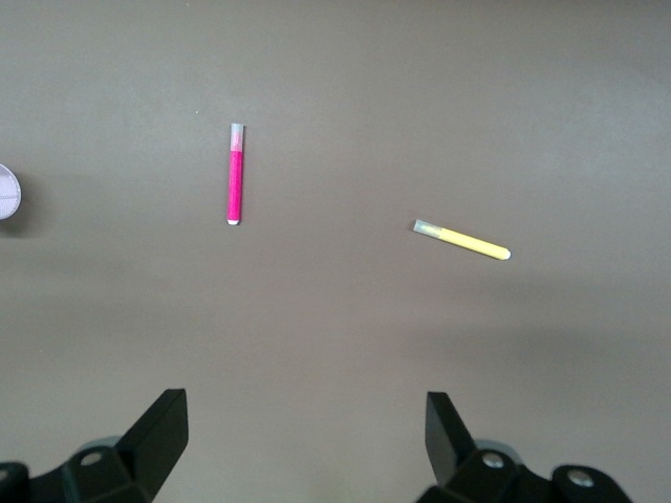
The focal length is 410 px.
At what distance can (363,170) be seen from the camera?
534 millimetres

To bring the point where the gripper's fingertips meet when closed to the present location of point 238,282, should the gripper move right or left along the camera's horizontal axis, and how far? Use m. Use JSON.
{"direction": "left", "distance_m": 0.130}

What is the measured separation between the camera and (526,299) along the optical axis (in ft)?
1.811

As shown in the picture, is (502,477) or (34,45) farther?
(34,45)

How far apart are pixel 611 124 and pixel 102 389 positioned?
2.641 ft

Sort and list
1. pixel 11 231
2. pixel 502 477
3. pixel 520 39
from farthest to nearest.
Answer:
pixel 11 231 > pixel 520 39 > pixel 502 477

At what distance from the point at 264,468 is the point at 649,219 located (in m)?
0.650

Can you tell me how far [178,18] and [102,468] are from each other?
1.852ft

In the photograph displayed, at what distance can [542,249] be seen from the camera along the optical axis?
539 millimetres

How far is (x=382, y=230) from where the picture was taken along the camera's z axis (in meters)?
0.547

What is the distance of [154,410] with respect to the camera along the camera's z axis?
0.429ft

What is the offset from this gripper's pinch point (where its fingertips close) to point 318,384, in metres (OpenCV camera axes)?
(-0.018, 0.132, 0.429)

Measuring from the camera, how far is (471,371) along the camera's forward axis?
0.575m

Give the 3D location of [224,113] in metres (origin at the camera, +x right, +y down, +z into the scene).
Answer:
(-0.149, -0.184, 0.532)

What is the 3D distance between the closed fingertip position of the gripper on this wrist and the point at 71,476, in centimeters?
8.5

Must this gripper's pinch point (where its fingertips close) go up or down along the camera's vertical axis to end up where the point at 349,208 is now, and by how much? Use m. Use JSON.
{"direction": "up", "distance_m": 0.120}

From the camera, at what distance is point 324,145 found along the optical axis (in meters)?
0.532

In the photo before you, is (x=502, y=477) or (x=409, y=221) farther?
(x=409, y=221)

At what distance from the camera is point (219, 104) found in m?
0.531

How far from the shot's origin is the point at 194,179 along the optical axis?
0.550 metres

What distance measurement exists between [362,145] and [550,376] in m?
0.417

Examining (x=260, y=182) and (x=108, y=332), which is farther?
(x=108, y=332)

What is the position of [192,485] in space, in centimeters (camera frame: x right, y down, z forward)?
(-23.1, 36.9, 63.7)

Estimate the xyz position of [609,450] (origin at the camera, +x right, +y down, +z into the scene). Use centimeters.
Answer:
(39.4, 28.6, 58.4)

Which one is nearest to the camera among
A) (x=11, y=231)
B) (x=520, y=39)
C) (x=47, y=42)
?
(x=520, y=39)

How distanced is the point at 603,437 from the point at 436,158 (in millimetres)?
469

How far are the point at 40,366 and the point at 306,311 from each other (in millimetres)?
424
